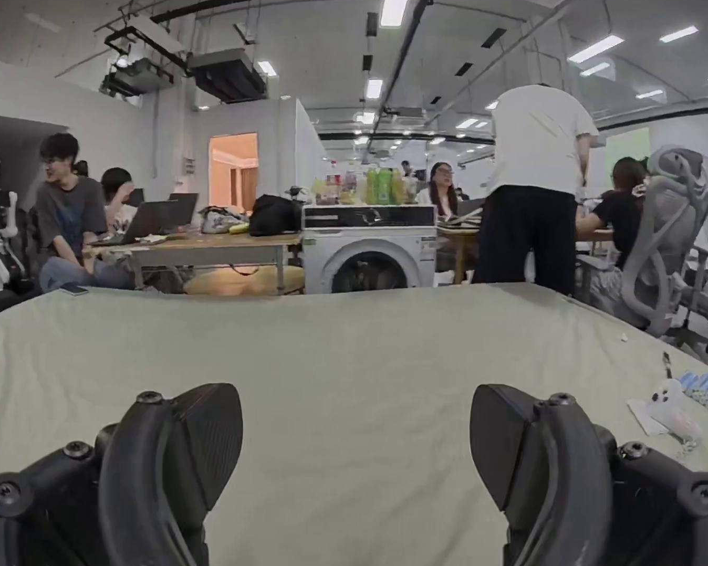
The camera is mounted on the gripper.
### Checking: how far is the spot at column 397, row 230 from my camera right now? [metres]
1.246 m.

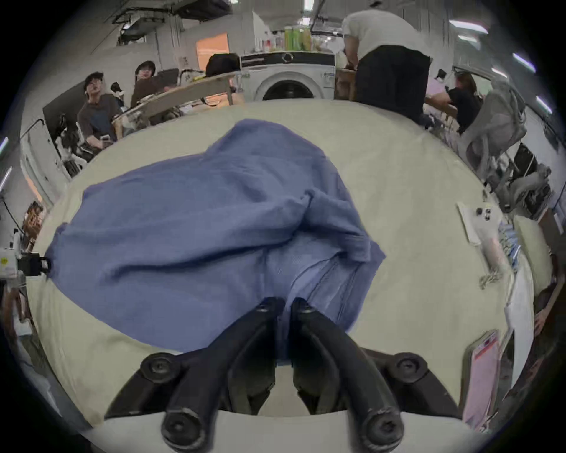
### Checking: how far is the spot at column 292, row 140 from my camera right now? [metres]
0.222 m.

